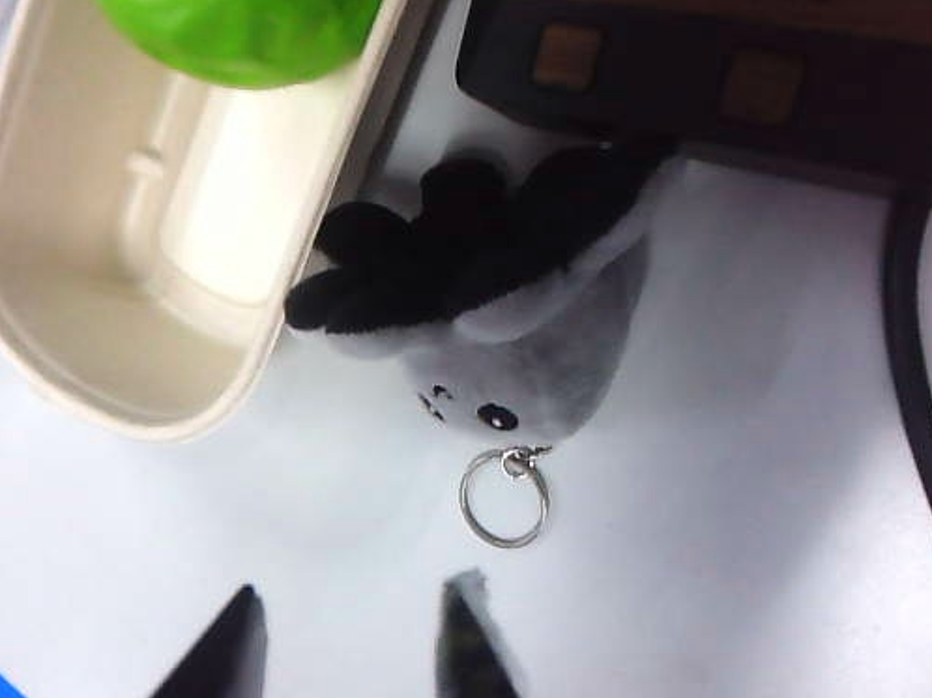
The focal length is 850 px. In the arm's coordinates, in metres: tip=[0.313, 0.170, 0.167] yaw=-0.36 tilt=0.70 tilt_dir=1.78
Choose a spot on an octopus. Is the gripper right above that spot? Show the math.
Octopus: at (539, 339)
Spot straight below the gripper: (616, 420)
Offset right in the image ≈ -0.004 m
Offset up in the image ≈ 0.024 m
Image right, in the arm's axes = (cos(yaw), sin(yaw)) = (cos(-0.36), sin(-0.36)) = (0.936, -0.352)
Image up, in the arm's axes = (-sin(yaw), cos(yaw)) = (0.352, 0.936)
Move = offset right × image right + offset up × image up = -0.004 × (0.936, -0.352) + 0.024 × (0.352, 0.936) = (0.005, 0.024) m
Goal = tip + move = (0.313, 0.170) + (0.005, 0.024) = (0.318, 0.194) m
Length of the move = √(0.005² + 0.024²) = 0.025 m
Lined up (within 0.02 m)? 0.025 ≥ 0.02, so no
